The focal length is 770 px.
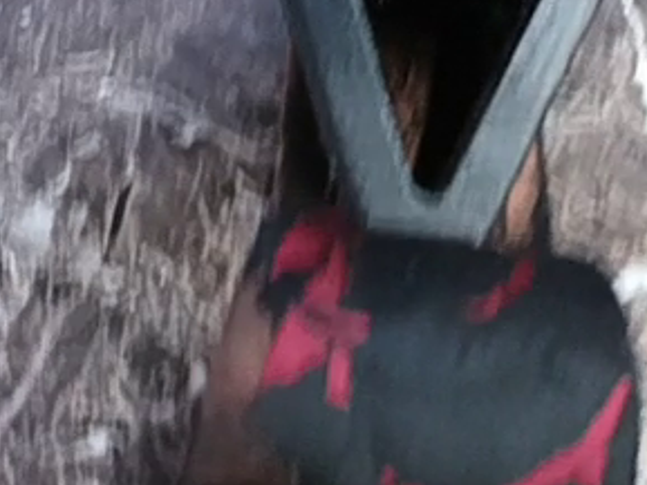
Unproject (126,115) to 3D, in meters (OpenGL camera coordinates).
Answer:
(-0.046, 0.028, -0.171)

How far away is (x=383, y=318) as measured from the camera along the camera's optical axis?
0.07 metres

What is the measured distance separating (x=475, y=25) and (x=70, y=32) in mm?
111

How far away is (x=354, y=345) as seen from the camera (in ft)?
0.23

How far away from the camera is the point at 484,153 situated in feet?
0.39

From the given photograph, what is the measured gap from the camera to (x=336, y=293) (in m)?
0.07

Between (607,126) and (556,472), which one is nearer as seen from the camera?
(556,472)

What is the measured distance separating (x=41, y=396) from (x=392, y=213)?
6.9 cm

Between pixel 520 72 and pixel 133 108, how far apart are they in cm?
9.4

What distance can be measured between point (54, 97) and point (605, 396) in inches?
5.89

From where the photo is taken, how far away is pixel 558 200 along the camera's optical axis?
152 millimetres

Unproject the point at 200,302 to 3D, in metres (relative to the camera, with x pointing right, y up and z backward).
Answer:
(-0.022, -0.011, -0.140)

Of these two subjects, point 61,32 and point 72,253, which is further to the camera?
point 61,32

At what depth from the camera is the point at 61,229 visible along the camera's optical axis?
0.496ft

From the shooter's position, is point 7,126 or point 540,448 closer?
point 540,448

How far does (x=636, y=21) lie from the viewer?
19.0 cm

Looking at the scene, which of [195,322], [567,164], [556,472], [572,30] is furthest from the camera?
[567,164]

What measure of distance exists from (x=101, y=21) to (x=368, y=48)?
107 millimetres

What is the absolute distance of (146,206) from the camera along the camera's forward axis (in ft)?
0.51

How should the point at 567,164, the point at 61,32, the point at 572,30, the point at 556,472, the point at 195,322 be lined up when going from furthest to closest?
the point at 61,32 > the point at 567,164 > the point at 195,322 > the point at 572,30 > the point at 556,472

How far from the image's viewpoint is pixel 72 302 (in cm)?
14.0

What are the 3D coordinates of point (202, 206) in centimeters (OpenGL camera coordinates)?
(-2.4, 0.7, -15.4)
